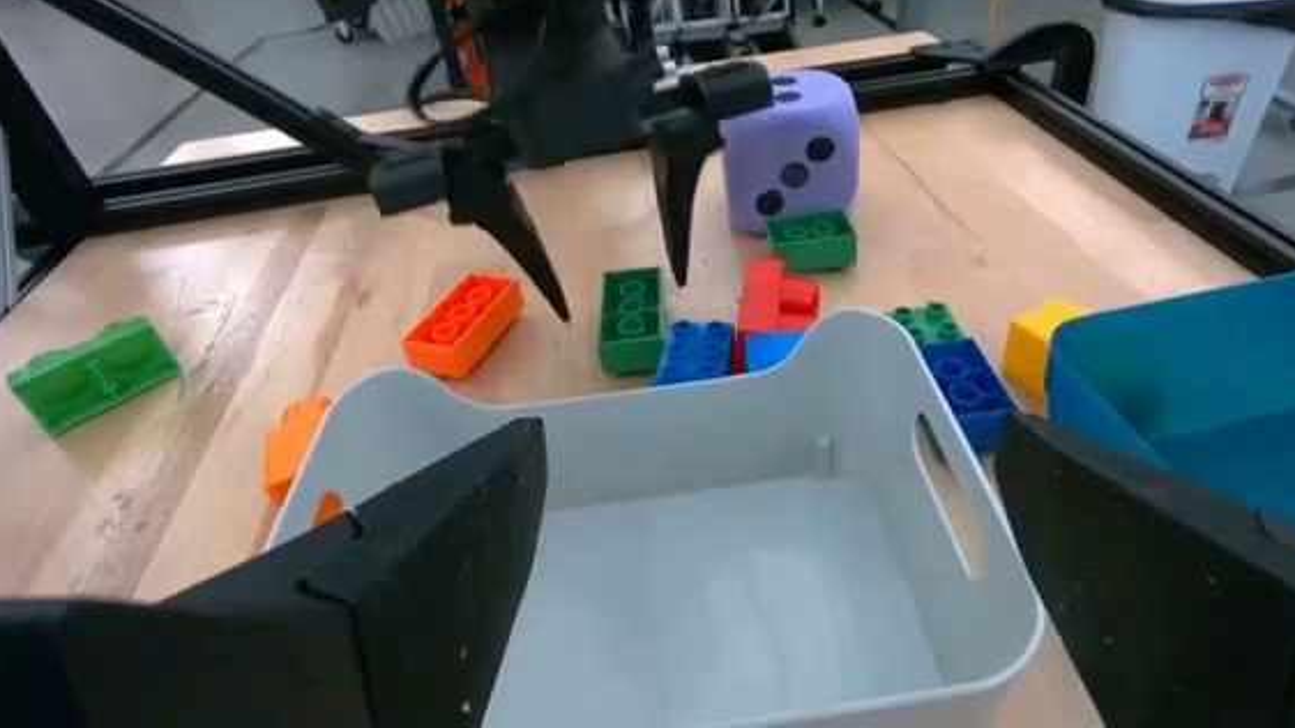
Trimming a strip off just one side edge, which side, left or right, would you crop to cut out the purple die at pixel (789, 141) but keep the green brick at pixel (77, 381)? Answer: right
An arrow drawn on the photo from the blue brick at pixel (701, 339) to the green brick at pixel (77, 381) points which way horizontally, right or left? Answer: left
